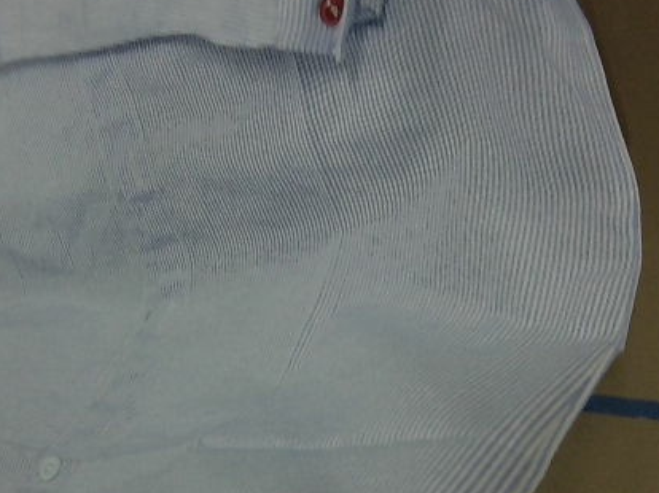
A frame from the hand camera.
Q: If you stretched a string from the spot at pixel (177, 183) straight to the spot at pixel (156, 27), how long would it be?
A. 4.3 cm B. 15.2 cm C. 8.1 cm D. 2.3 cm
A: C
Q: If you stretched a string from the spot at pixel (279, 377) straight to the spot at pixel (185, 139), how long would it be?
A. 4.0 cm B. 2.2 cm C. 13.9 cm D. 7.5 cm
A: C
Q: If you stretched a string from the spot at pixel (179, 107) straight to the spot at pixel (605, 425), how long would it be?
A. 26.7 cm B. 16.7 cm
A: A
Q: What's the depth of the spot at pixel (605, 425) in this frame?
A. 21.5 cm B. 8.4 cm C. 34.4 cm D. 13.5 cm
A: C
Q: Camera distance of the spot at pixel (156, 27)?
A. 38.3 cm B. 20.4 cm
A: A
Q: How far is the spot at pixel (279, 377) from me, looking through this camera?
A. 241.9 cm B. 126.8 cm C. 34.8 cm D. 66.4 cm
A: C
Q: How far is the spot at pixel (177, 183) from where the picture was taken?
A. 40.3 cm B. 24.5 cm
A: A
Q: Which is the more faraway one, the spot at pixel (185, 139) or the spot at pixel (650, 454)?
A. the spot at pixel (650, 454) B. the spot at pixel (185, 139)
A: B
